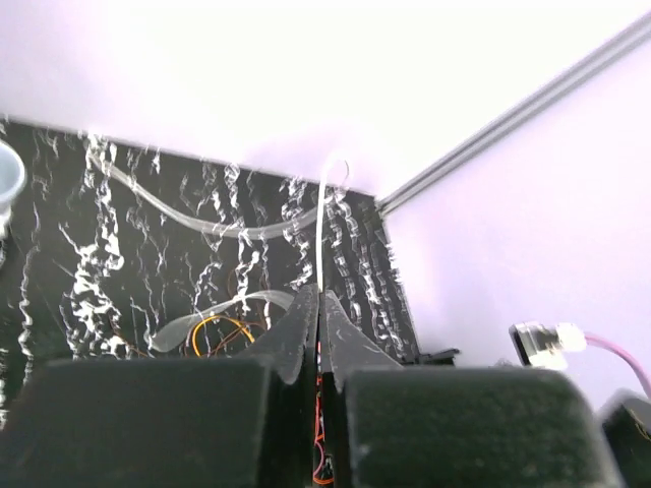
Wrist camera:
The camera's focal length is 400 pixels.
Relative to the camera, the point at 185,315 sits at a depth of 57 cm.
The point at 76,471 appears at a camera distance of 3 cm.
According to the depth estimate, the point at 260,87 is 58 cm from the camera.
